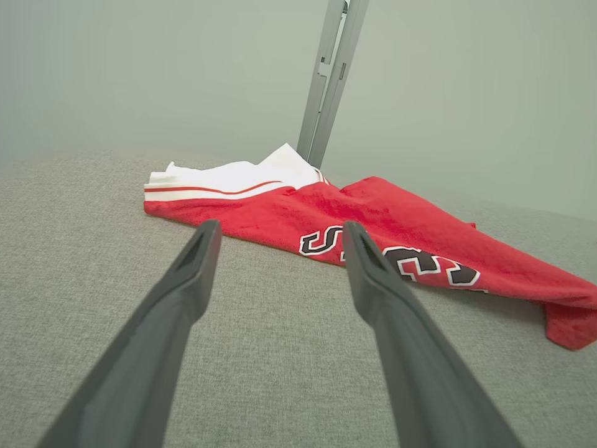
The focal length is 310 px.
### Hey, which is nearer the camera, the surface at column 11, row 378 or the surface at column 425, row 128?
the surface at column 11, row 378

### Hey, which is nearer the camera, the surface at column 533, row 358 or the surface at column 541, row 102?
the surface at column 533, row 358

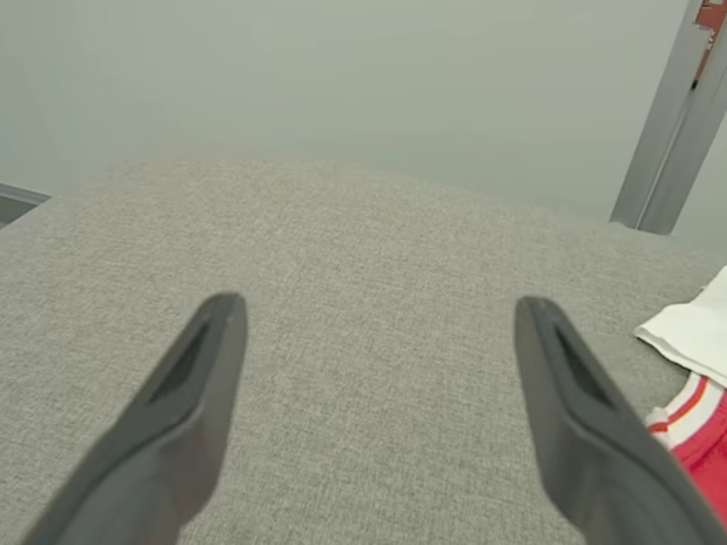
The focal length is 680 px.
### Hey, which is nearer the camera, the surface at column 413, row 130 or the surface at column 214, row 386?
the surface at column 214, row 386

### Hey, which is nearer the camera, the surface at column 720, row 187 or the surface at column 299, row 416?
the surface at column 299, row 416

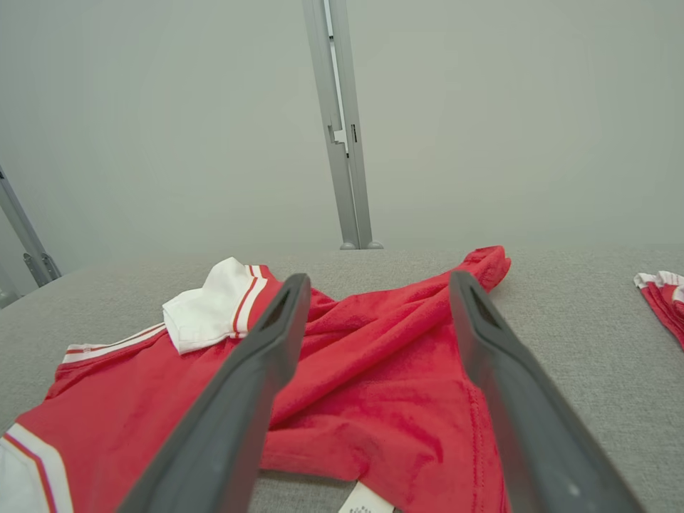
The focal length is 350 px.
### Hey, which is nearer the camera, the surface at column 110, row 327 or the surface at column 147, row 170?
the surface at column 110, row 327

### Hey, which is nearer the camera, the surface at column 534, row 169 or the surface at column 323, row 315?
the surface at column 323, row 315

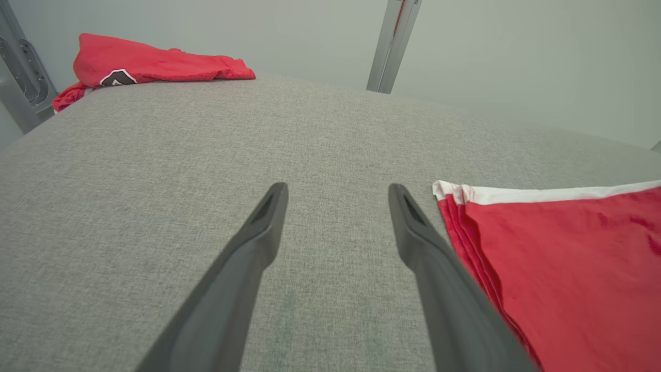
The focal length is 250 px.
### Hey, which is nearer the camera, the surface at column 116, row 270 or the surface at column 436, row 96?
the surface at column 116, row 270

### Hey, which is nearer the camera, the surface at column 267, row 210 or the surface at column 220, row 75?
the surface at column 267, row 210

